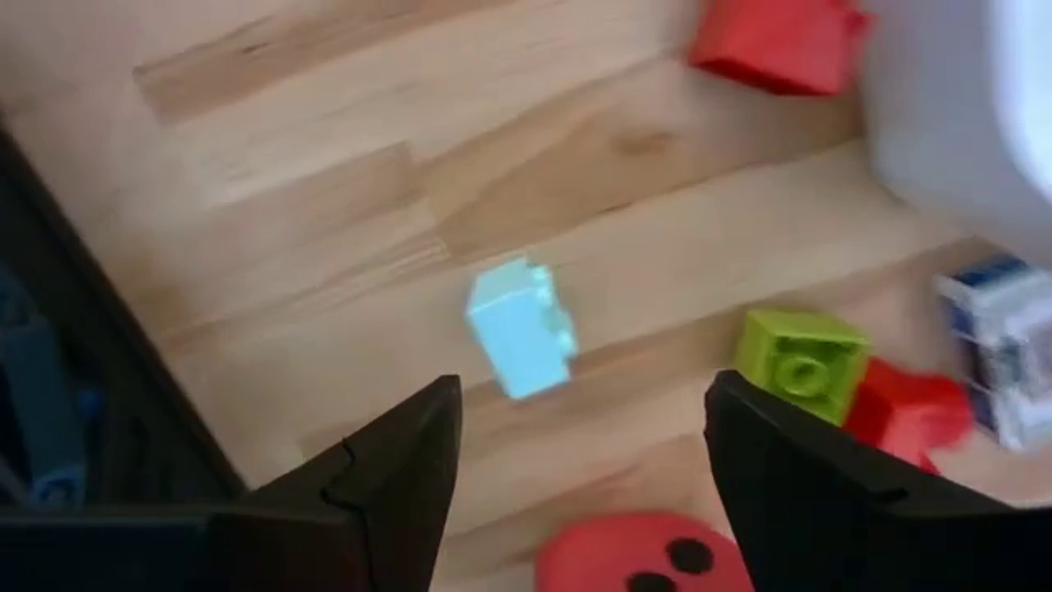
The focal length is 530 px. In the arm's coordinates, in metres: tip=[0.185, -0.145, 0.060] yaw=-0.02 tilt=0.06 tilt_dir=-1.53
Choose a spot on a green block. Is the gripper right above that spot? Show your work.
Green block: at (799, 362)
Going straight down, the gripper lands at: (561, 267)
Error right in the picture ~ 0.076 m
Error up in the picture ~ -0.025 m
Picture right, in the arm's axes = (cos(yaw), sin(yaw)) = (cos(-0.02), sin(-0.02)) = (1.000, -0.020)
Picture up, in the arm's axes = (-sin(yaw), cos(yaw)) = (0.020, 1.000)
Move = error right * picture right + error up * picture up = 0.076 * (1.000, -0.020) + (-0.025) * (0.020, 1.000) = (0.075, -0.027) m
Target = tip + move = (0.185, -0.145) + (0.075, -0.027) = (0.260, -0.172) m
Distance to move = sqrt(0.075**2 + (-0.027)**2) = 0.080 m
Lined up (within 0.02 m)? 0.080 >= 0.02, so no
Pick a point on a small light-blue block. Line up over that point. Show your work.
Small light-blue block: at (521, 329)
Going straight down, the gripper lands at: (561, 267)
Error right in the picture ~ -0.013 m
Error up in the picture ~ -0.009 m
Picture right, in the arm's axes = (cos(yaw), sin(yaw)) = (cos(-0.02), sin(-0.02)) = (1.000, -0.020)
Picture up, in the arm's axes = (-sin(yaw), cos(yaw)) = (0.020, 1.000)
Move = error right * picture right + error up * picture up = -0.013 * (1.000, -0.020) + (-0.009) * (0.020, 1.000) = (-0.013, -0.009) m
Target = tip + move = (0.185, -0.145) + (-0.013, -0.009) = (0.172, -0.154) m
Distance to move = sqrt((-0.013)**2 + (-0.009)**2) = 0.016 m
Lined up before the move (within 0.02 m)? 0.016 < 0.02, so yes
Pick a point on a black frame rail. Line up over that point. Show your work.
Black frame rail: at (101, 379)
Going straight down, the gripper lands at: (561, 267)
Error right in the picture ~ -0.149 m
Error up in the picture ~ -0.030 m
Picture right, in the arm's axes = (cos(yaw), sin(yaw)) = (cos(-0.02), sin(-0.02)) = (1.000, -0.020)
Picture up, in the arm's axes = (-sin(yaw), cos(yaw)) = (0.020, 1.000)
Move = error right * picture right + error up * picture up = -0.149 * (1.000, -0.020) + (-0.030) * (0.020, 1.000) = (-0.150, -0.027) m
Target = tip + move = (0.185, -0.145) + (-0.150, -0.027) = (0.035, -0.172) m
Distance to move = sqrt((-0.150)**2 + (-0.027)**2) = 0.152 m
Lined up before the move (within 0.02 m)? 0.152 >= 0.02, so no
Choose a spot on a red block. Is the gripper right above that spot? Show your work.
Red block: at (914, 411)
Going straight down, the gripper lands at: (561, 267)
Error right in the picture ~ 0.111 m
Error up in the picture ~ -0.039 m
Picture right, in the arm's axes = (cos(yaw), sin(yaw)) = (cos(-0.02), sin(-0.02)) = (1.000, -0.020)
Picture up, in the arm's axes = (-sin(yaw), cos(yaw)) = (0.020, 1.000)
Move = error right * picture right + error up * picture up = 0.111 * (1.000, -0.020) + (-0.039) * (0.020, 1.000) = (0.110, -0.041) m
Target = tip + move = (0.185, -0.145) + (0.110, -0.041) = (0.295, -0.186) m
Distance to move = sqrt(0.110**2 + (-0.041)**2) = 0.117 m
Lined up (within 0.02 m)? 0.117 >= 0.02, so no
